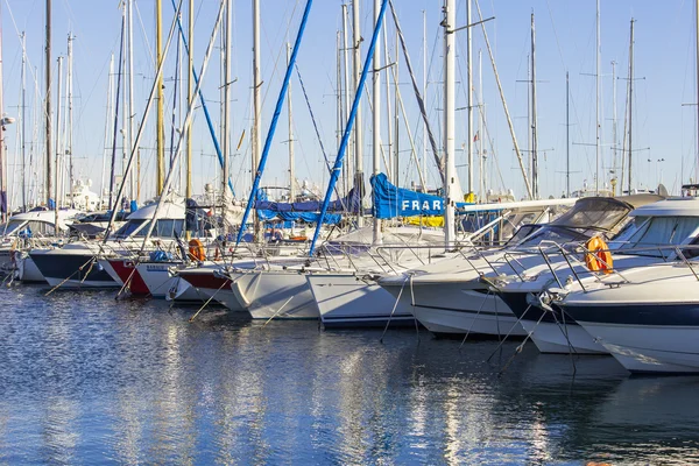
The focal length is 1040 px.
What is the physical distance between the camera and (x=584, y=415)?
14164 millimetres

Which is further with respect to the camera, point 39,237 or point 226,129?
point 39,237

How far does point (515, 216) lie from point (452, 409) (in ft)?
42.0

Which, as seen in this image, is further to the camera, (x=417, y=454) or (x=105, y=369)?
(x=105, y=369)

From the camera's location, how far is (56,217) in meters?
42.1

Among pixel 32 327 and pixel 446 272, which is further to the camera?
pixel 32 327

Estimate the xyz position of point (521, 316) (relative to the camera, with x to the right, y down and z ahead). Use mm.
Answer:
(3019, 1463, 18234)

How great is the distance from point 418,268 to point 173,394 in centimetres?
677

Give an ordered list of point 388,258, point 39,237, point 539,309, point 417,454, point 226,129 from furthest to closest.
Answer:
1. point 39,237
2. point 226,129
3. point 388,258
4. point 539,309
5. point 417,454

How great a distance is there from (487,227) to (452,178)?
2.95m

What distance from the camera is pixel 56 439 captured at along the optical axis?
13078 mm

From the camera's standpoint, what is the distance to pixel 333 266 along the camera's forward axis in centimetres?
2358

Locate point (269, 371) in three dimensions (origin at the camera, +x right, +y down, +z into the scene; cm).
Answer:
(-139, 241, 1809)

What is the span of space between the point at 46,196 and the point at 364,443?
138 ft

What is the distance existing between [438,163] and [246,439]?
13.1 meters

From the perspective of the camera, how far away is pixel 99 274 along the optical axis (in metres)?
36.9

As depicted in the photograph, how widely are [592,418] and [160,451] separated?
5733 millimetres

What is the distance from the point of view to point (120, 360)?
19.8m

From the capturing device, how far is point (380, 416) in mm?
14289

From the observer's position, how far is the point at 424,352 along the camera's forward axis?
64.6ft

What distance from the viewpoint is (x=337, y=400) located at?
1543cm

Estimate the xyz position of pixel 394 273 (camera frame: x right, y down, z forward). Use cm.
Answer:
(92, 83, 2133)

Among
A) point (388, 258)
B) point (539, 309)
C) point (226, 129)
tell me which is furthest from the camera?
point (226, 129)
